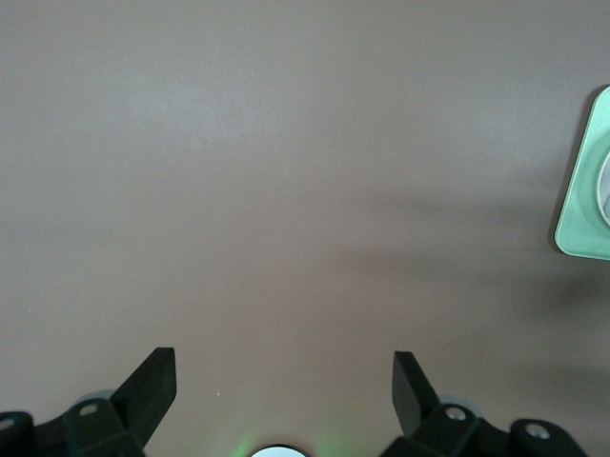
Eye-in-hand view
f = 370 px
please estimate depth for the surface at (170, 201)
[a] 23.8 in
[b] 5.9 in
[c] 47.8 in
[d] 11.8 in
a
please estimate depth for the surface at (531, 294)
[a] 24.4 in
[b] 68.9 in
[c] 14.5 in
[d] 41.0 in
a
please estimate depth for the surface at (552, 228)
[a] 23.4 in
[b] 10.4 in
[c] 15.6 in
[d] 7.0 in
a
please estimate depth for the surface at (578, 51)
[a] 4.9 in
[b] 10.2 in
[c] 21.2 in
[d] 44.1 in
c
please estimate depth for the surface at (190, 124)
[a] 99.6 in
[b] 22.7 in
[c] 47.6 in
b
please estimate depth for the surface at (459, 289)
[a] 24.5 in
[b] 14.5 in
a
